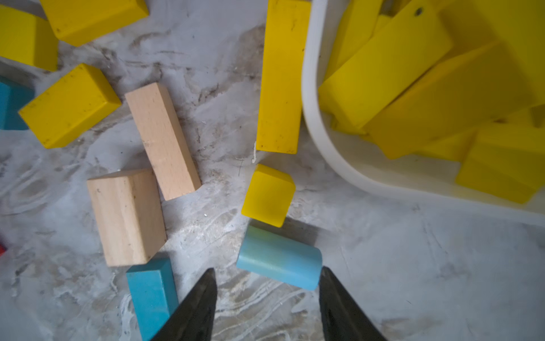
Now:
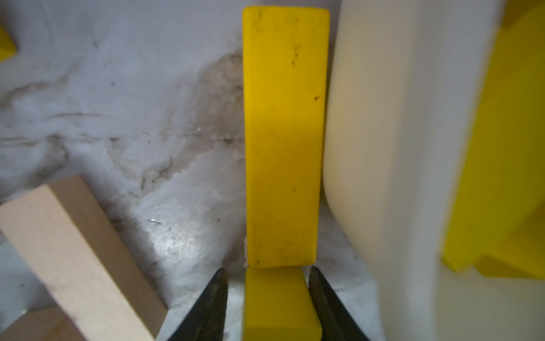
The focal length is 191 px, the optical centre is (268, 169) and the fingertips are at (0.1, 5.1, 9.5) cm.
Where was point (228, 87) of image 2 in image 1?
[255, 45]
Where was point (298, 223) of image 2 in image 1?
[287, 124]
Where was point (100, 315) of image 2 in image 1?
[169, 168]
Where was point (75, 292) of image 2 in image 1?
[158, 150]
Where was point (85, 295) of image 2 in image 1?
[163, 153]
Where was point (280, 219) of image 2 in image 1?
[277, 120]
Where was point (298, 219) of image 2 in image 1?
[287, 122]
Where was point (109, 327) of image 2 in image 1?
[172, 178]
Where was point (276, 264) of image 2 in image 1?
[272, 149]
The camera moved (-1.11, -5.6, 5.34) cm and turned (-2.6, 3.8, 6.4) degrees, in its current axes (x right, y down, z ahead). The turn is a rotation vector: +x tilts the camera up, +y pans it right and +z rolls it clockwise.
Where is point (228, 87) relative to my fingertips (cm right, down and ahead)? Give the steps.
Match in image 1: (255, 45)
Lens distortion: small, but non-square pixels can throw off triangulation
Depth by eye ≈ 8.0 cm
Right of the camera ≈ -1.7 cm
Down from the camera ≈ -3.2 cm
Offset = (right, down, depth) - fingertips = (-1.7, -3.2, 8.0) - (0.1, 5.1, 9.5) = (-1.8, -8.3, -1.5) cm
If I closed now, would that point be between the fingertips? no
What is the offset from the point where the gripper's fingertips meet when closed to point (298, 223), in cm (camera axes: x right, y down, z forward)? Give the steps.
Match in image 1: (287, 124)
Lens distortion: small
Without the rotation = (287, 124) rotated by (2.6, -3.8, -6.4) degrees = (269, 114)
Parallax in y = 114 - 223 = -109 px
Pixels from centre = 114 - 169 = -55 px
Depth = (focal length * move down - pixels from centre * move ahead) / parallax = (191 * (-5.6) - (-55) * 5.34) / (-109) = (-1069.6 - (-293.7)) / (-109) = -775.9 / (-109) = 7.1 cm
Right of the camera = (x - centre x) * depth / focal length = (298 - 268) * 7.1 / 191 = 1.1 cm
Down from the camera = (y - centre y) * depth / focal length = (223 - 169) * 7.1 / 191 = 2.0 cm
Offset = (right, down, depth) - fingertips = (1.1, 2.0, 7.1) - (0.1, 5.1, 9.5) = (1.0, -3.1, -2.4) cm
If I closed now, would that point be between the fingertips? no
